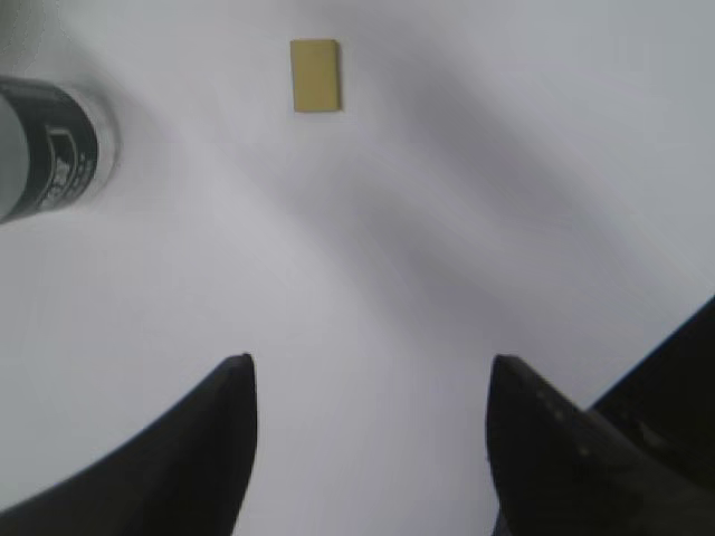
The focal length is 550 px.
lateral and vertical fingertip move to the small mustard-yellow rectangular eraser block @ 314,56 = 2 centimeters left; 6 centimeters up
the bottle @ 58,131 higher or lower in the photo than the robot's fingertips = higher
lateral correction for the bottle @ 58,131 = left
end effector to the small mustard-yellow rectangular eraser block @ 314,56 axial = 16 centimeters
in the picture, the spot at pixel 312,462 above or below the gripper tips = below
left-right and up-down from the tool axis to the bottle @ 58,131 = 12 centimeters left; 4 centimeters up
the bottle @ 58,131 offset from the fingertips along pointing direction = 11 centimeters
